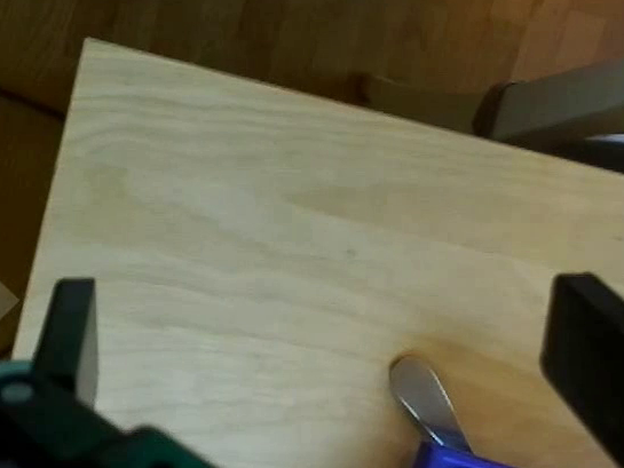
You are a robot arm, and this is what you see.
How far does the camera sit from pixel [126, 88]? Round it. Tell me briefly.
Approximately 45 centimetres.
Estimate depth: pixel [245, 54]. Round it. Tell me briefly.
About 119 centimetres.
Distance of pixel [126, 88] relative to pixel [499, 446]? Round it. Tell me briefly.
The distance is about 30 centimetres.
does pixel [147, 158] sit further than 20 centimetres away from the lens
(yes/no)
Yes
What's the range from the camera to pixel [526, 94]? Round it. Tell me briefly.
Estimated at 75 centimetres.
How far is pixel [603, 17] from where the picture was taken? Round it. Tell me briefly.
Depth: 130 centimetres.
the depth at pixel [522, 79]? Round it. Tell me briefly.
Its depth is about 130 centimetres.
